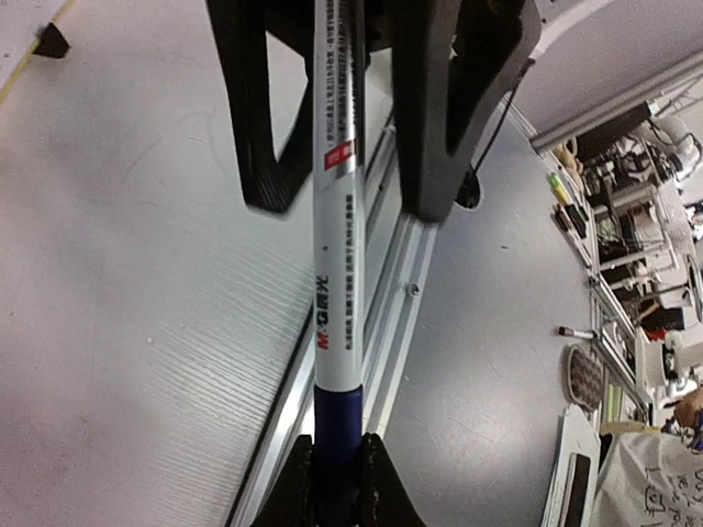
camera-to-spot at pixel (426, 33) distance: 5.8 centimeters
depth of the spot at pixel (216, 108): 28.8 centimeters
depth reading for the spot at pixel (533, 18): 8.1 centimeters
shallower of the spot at pixel (179, 76) and the spot at pixel (248, 51): the spot at pixel (248, 51)
the spot at pixel (138, 292) depth value: 21.6 centimeters
distance camera to the spot at pixel (285, 344): 26.4 centimeters
